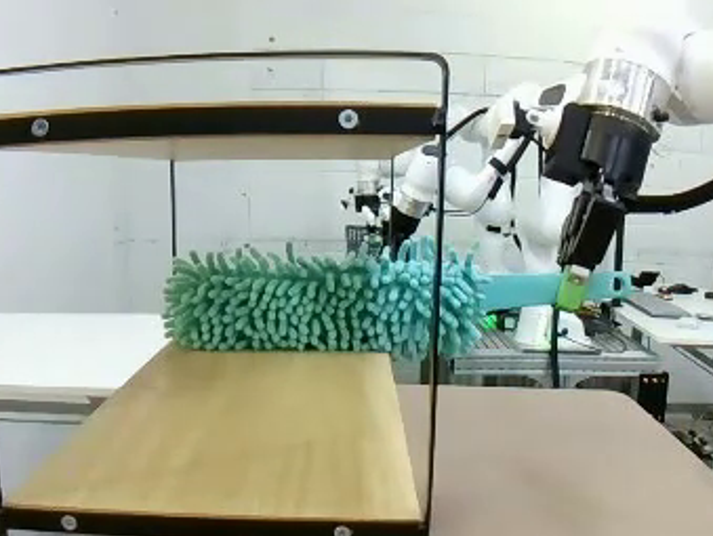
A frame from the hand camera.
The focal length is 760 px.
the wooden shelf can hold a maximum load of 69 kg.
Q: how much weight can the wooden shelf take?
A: the wooden shelf can take up to 69 kg.
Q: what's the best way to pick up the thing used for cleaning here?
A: grip it by the handle
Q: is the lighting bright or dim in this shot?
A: bright and fairly even
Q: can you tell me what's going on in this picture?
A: a white robot arm with a black gripper is holding a fluffy teal duster over the wooden board of a black-framed shelf.
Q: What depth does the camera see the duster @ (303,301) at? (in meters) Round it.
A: 0.6 m
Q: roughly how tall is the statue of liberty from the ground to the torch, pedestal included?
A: it's about 93 metres tall, or roughly 305 feet.
